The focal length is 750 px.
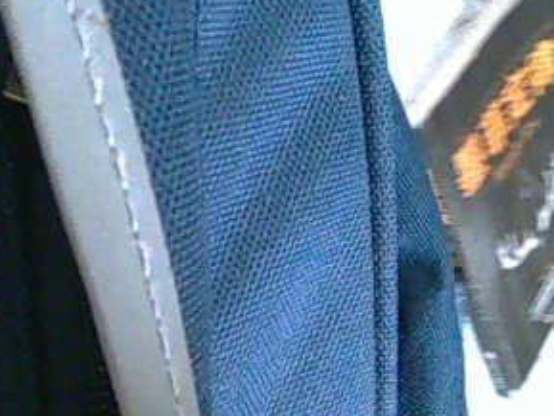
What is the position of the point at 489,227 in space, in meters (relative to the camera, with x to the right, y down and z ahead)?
(0.116, 0.012, 0.433)

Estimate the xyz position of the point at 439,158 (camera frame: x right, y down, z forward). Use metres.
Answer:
(0.079, -0.024, 0.387)

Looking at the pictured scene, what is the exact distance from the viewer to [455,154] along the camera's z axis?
39.8 cm

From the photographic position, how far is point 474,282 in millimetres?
426

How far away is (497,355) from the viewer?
17.89 inches

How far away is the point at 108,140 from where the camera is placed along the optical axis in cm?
5.6

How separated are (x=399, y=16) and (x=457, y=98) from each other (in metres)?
0.051

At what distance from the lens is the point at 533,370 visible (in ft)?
1.738

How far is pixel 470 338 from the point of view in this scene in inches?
17.73

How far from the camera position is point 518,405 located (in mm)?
513

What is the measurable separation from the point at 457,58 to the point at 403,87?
40 mm

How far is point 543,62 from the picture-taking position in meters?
0.458

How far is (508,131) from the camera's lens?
43.9 centimetres

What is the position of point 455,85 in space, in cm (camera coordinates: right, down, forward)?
(8.7, -6.0, 39.2)
